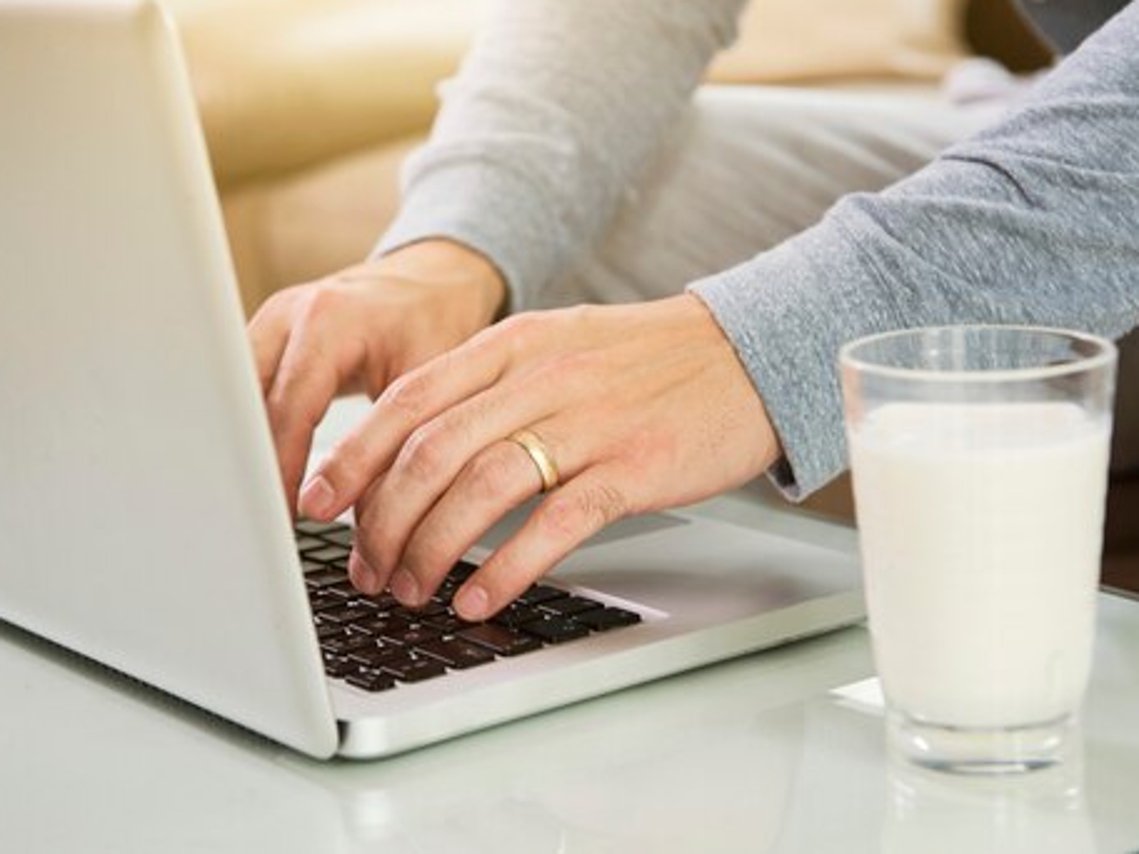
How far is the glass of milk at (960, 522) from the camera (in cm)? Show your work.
Endpoints: (977, 324), (977, 773)
Actual size ≈ 12.2 cm
Apparent size = 773 − 324 = 449 px
Focal length ≈ 2170 px
Depth = focal length × actual size / apparent size = 2170 × 12.2 / 449 = 59.0 cm
